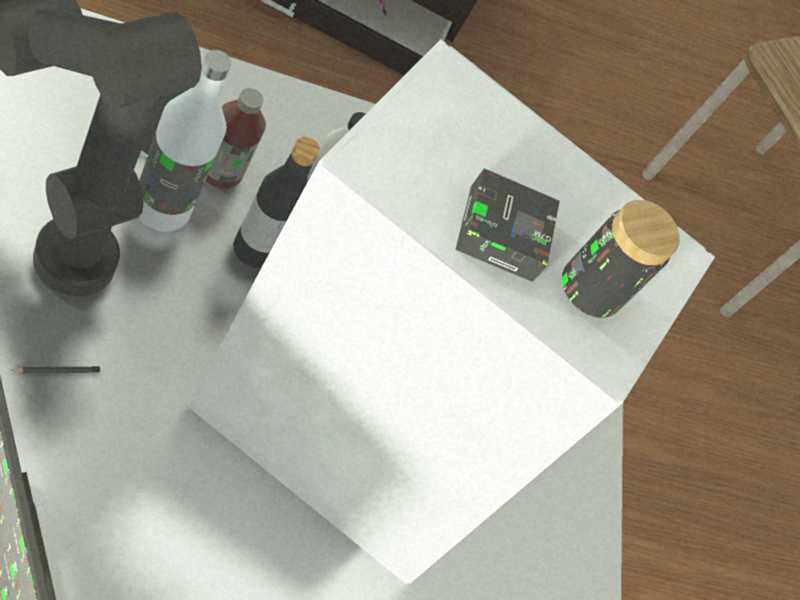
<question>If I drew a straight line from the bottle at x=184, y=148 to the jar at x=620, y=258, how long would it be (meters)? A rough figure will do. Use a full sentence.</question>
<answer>A straight line from the bottle at x=184, y=148 to the jar at x=620, y=258 would be 0.6 meters long.</answer>
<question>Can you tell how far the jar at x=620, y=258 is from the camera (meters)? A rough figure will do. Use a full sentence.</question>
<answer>The range from the camera to the jar at x=620, y=258 is 1.1 meters.</answer>
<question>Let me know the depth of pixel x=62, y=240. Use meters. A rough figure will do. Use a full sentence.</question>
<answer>The picture puts pixel x=62, y=240 at a depth of 1.5 meters.</answer>
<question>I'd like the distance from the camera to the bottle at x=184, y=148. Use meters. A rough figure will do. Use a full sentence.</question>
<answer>The camera sees the bottle at x=184, y=148 at a depth of 1.5 meters.</answer>
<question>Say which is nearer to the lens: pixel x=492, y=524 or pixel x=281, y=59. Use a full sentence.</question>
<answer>Between pixel x=492, y=524 and pixel x=281, y=59, the one more in the foreground is pixel x=492, y=524.</answer>
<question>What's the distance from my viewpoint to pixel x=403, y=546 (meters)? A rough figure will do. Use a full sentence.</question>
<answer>Relative to the camera, pixel x=403, y=546 sits at a depth of 1.5 meters.</answer>
